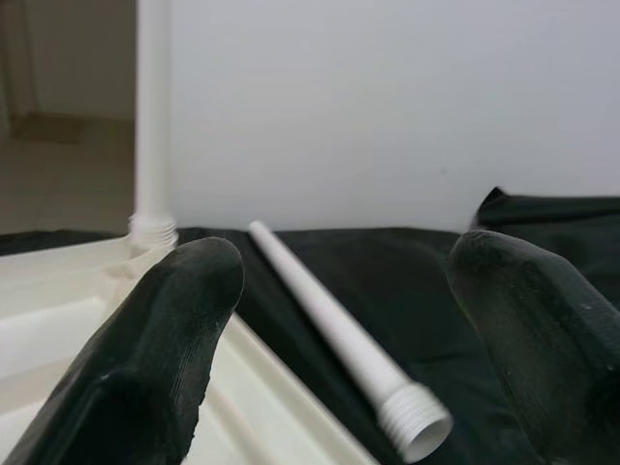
[INFO] estimated depth of the spot at pixel (498, 267): 8 centimeters
[INFO] Euclidean the spot at pixel (545, 198)–the spot at pixel (531, 256): 87 centimeters
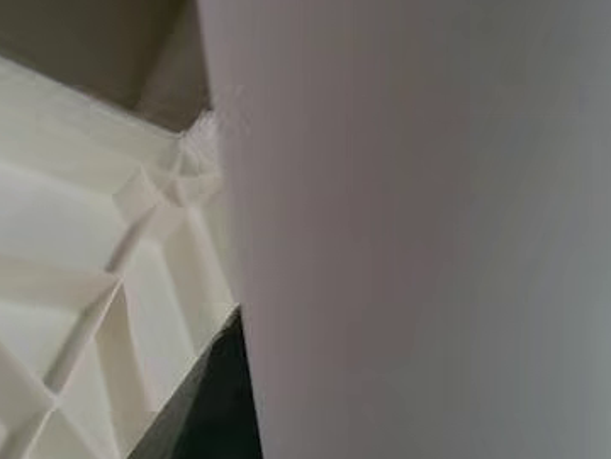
[INFO] estimated depth of the spot at pixel (202, 396): 7 centimeters
[INFO] Euclidean the spot at pixel (313, 51)–the spot at pixel (211, 437): 3 centimeters
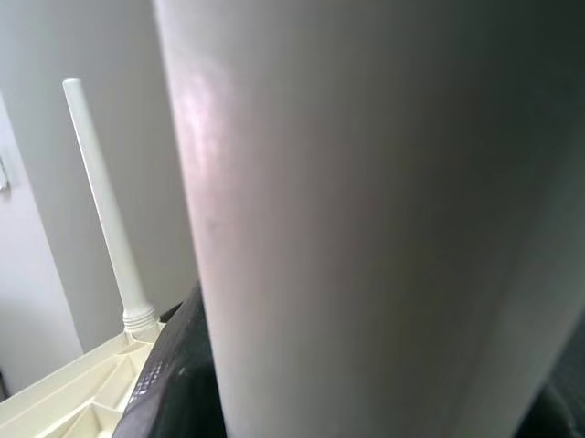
[INFO] estimated depth of the spot at pixel (250, 262): 6 centimeters
[INFO] Euclidean the spot at pixel (250, 262)–the spot at pixel (342, 47): 3 centimeters
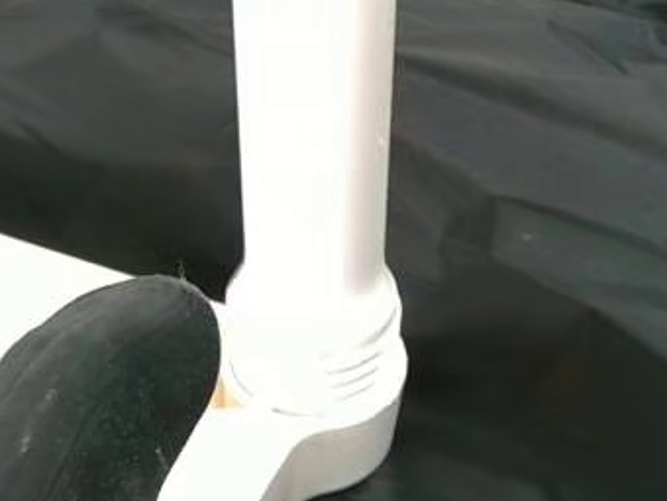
[INFO] estimated depth of the spot at pixel (91, 305): 8 centimeters
[INFO] Euclidean the spot at pixel (181, 382)–the spot at pixel (297, 81): 11 centimeters
